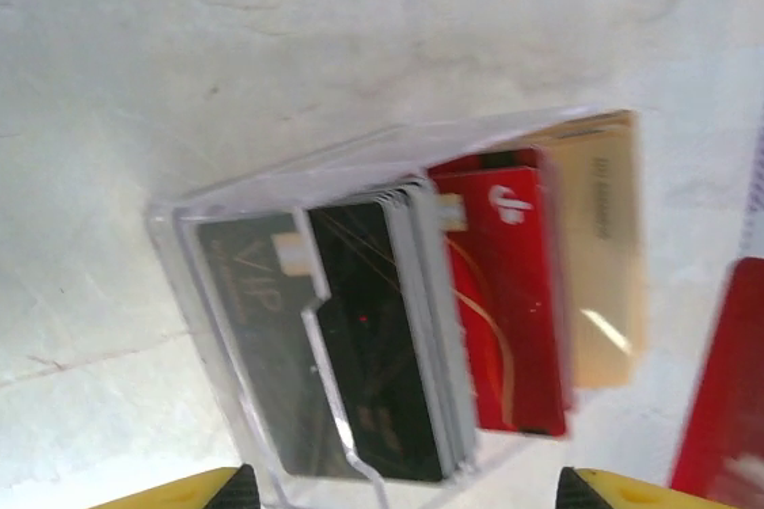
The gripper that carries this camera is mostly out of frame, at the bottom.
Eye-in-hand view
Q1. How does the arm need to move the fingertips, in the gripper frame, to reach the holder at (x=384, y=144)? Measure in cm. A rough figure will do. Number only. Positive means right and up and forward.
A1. [-1, 4, 13]

